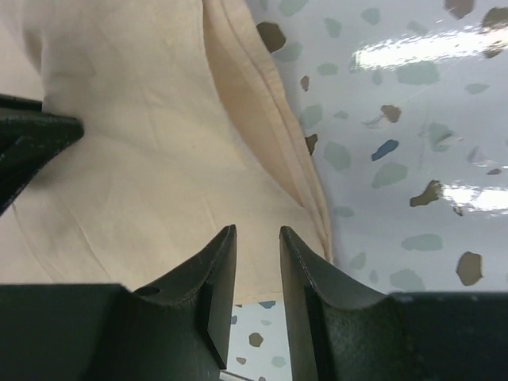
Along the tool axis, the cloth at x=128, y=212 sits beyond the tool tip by 28 mm.
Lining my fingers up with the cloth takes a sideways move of 76 mm left.
